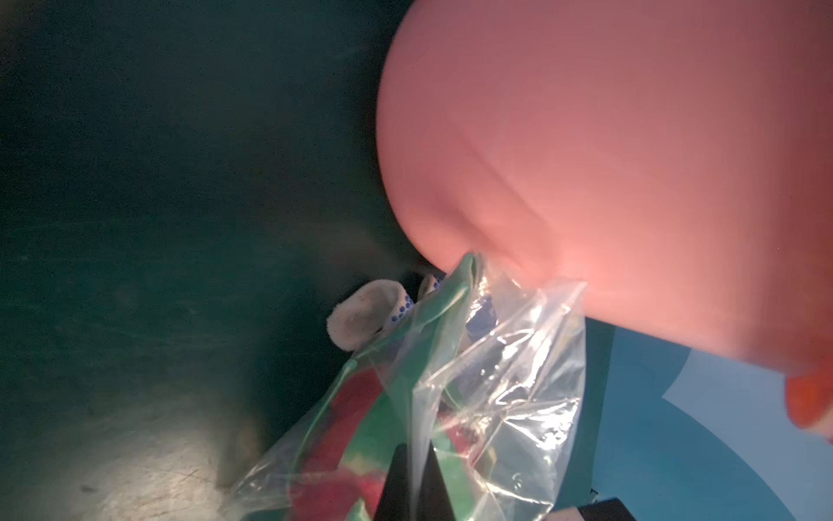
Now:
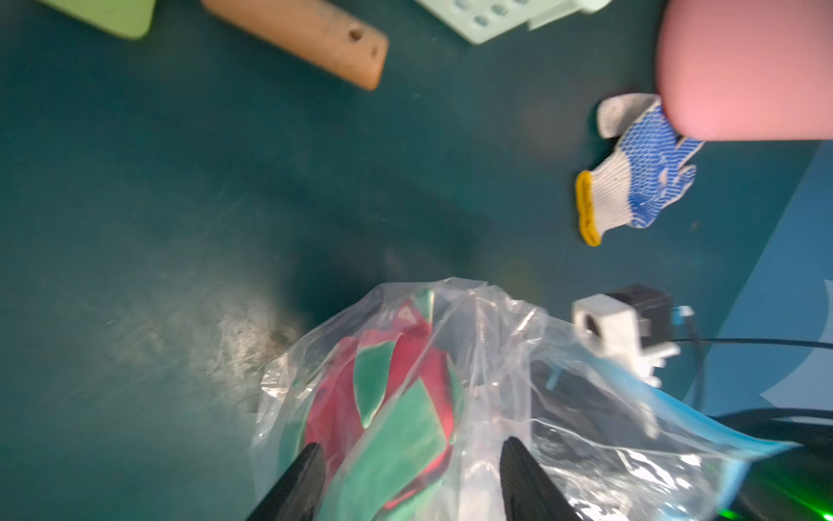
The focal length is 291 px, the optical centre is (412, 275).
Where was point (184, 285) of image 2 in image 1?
out of view
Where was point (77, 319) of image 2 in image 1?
out of view
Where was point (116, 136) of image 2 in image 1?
out of view
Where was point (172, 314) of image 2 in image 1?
out of view
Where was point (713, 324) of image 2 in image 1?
[605, 353]
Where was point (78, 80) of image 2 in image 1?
out of view
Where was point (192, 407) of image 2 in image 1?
out of view
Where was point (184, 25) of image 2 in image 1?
out of view
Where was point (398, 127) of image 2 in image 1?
out of view
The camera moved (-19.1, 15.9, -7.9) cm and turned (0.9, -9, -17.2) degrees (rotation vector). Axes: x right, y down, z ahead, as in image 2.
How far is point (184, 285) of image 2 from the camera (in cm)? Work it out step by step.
In image 1: out of view, so can't triangulate
Depth by eye ≈ 16.6 cm
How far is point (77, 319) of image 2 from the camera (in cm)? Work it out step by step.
In image 1: out of view, so can't triangulate
Depth by eye ≈ 15.0 cm
